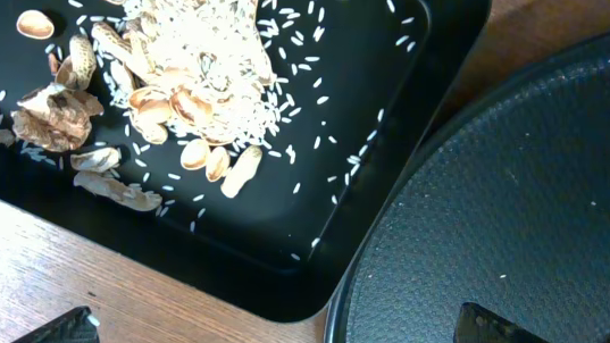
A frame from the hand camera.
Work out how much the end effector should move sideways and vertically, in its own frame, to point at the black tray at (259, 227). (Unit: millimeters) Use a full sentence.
In the gripper's own frame, pointing the fingers straight at the black tray at (259, 227) calls for a shift of 11 mm left and 40 mm down.
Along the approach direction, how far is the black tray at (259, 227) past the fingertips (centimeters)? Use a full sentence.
Along the tool axis, the black tray at (259, 227) sits beyond the tool tip by 11.5 cm.
